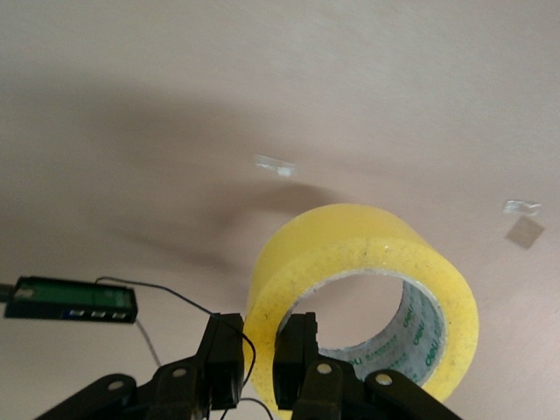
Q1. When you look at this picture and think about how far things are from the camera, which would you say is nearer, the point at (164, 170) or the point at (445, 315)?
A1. The point at (445, 315).

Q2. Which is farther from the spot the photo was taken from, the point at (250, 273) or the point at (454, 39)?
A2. The point at (250, 273).

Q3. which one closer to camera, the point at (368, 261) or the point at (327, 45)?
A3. The point at (368, 261).

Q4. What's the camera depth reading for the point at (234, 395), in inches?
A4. 4.7 in.

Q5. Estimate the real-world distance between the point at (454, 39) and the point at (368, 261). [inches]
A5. 7.1 in.

